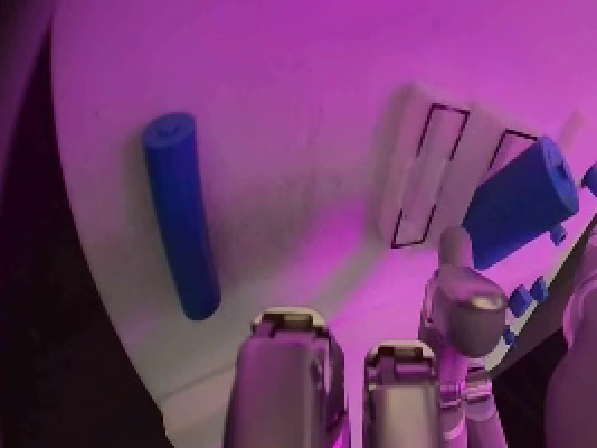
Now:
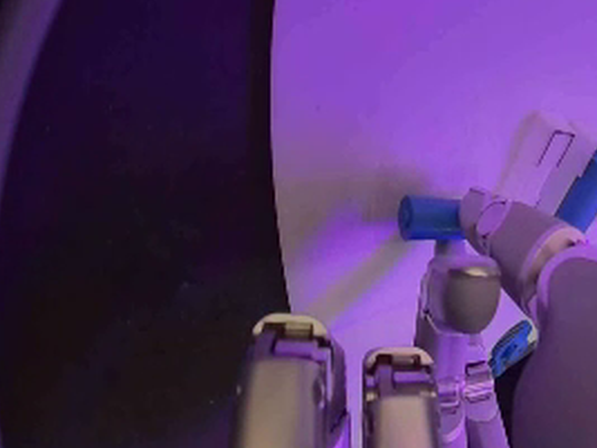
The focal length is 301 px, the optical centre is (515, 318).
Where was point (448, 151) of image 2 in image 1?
[284, 142]
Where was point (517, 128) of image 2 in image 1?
[388, 107]
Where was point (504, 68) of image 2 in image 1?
[348, 19]
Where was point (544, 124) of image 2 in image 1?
[422, 97]
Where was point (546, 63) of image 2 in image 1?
[418, 13]
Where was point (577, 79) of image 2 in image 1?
[474, 39]
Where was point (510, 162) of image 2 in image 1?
[387, 155]
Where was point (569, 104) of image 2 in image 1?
[466, 74]
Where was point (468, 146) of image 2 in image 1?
[313, 134]
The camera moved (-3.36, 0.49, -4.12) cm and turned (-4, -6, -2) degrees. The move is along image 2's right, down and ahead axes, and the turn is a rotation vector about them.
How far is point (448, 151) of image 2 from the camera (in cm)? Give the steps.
Match in image 1: (284, 142)
Lens distortion: too large to triangulate
Depth by eye ≈ 11.4 cm
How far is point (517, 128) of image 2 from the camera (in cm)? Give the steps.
Match in image 1: (388, 107)
Lens distortion: too large to triangulate
Depth by eye ≈ 13.0 cm
